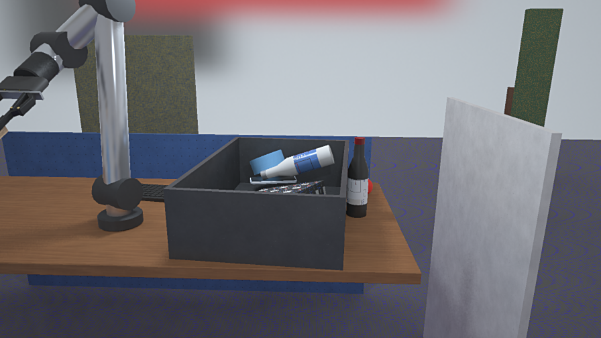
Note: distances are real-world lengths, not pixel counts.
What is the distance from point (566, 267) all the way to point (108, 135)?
2391 mm

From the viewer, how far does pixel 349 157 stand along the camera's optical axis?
6.099 feet

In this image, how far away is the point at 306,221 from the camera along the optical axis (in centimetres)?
90.5

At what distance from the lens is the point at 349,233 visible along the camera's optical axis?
3.667ft

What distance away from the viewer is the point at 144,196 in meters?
1.348

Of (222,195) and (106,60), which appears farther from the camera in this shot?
(106,60)

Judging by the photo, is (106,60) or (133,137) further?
(133,137)

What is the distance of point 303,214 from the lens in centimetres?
90.1

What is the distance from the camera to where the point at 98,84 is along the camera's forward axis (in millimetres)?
1056

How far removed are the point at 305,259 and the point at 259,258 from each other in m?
0.103

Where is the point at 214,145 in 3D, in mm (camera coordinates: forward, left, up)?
(1867, 380, 103)

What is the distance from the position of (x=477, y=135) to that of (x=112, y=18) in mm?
1007

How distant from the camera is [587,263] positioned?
2346 mm

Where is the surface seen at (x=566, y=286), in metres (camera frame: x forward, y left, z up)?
(2.115, -1.338, -0.592)

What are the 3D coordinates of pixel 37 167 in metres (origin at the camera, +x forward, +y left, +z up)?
(1.924, 1.202, 0.008)

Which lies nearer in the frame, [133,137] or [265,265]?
[265,265]

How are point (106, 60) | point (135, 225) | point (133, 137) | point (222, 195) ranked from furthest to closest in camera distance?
point (133, 137) > point (135, 225) > point (106, 60) > point (222, 195)

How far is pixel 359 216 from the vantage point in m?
1.219

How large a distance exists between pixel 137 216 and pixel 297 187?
44.1 centimetres

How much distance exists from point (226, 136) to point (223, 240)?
974mm

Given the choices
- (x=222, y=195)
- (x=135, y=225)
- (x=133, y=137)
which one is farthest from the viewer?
(x=133, y=137)

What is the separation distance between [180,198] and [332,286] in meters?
1.285

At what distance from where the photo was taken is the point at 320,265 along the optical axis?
3.046 ft
